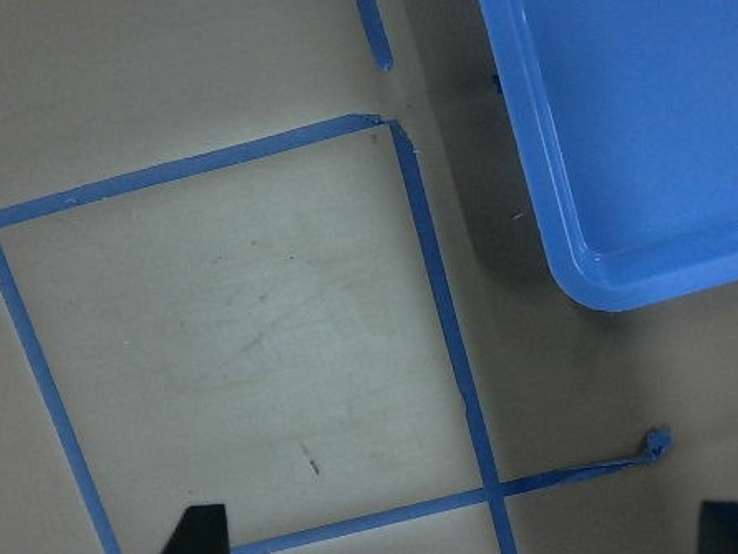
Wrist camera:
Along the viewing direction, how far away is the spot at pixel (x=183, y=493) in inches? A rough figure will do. Approx. 19 inches.
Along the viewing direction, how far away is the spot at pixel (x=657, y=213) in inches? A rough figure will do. Approx. 17 inches.
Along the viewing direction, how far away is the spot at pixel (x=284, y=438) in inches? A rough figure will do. Approx. 19 inches.
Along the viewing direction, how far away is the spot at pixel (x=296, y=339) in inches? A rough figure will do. Approx. 18 inches.
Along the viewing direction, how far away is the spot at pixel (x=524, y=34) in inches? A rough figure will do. Approx. 16 inches.
